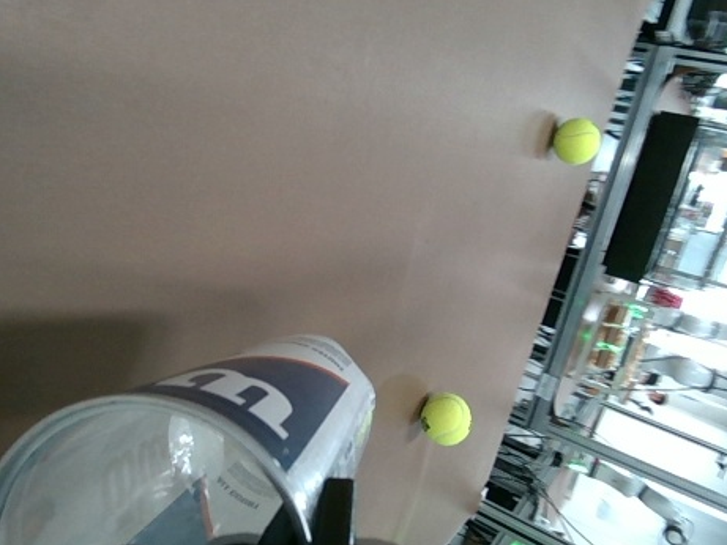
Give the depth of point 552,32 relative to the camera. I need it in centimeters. 77.8
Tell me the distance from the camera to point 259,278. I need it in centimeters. 41.1
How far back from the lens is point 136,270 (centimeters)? 31.6
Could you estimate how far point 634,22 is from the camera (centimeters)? 119.1
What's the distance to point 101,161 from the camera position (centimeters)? 27.9
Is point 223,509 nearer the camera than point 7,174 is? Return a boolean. True
